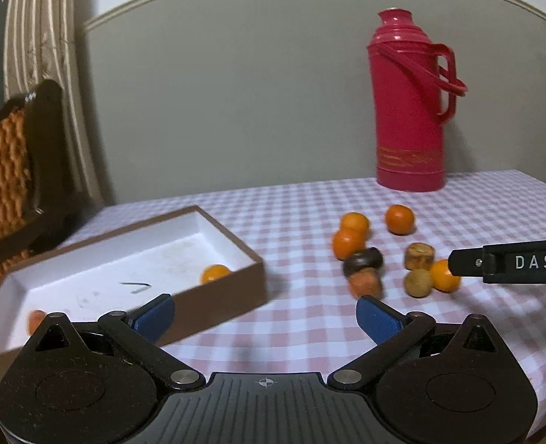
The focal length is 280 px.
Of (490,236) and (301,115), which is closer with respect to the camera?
(490,236)

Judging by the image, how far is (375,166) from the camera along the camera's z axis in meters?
0.613

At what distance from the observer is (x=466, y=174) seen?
550 mm

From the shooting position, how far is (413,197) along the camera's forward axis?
0.456 m

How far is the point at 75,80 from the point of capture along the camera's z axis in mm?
533

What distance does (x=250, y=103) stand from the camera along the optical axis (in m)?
0.585

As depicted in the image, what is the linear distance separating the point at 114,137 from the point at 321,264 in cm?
64.3

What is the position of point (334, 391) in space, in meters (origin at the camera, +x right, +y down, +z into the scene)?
(0.015, 0.040, 0.055)

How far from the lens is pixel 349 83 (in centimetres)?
54.9

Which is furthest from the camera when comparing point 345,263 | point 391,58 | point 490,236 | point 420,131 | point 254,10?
point 254,10

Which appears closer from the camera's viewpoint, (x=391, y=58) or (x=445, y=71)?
(x=391, y=58)

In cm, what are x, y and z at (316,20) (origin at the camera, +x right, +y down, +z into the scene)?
(10.1, -45.4, 49.8)

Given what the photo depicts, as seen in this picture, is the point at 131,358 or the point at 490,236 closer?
the point at 131,358

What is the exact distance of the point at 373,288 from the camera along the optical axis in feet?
0.708

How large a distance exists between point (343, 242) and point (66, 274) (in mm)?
378

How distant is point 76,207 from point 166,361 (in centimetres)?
70.3

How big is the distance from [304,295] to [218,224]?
5.35 inches

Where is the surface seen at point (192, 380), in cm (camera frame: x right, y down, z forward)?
(-2.0, 3.9, 5.9)

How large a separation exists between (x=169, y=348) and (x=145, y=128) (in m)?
0.588

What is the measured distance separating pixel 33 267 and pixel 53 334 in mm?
347

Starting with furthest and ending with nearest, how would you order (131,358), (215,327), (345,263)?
(345,263)
(215,327)
(131,358)

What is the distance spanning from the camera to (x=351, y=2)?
0.471 m

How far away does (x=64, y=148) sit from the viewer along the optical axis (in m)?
0.577
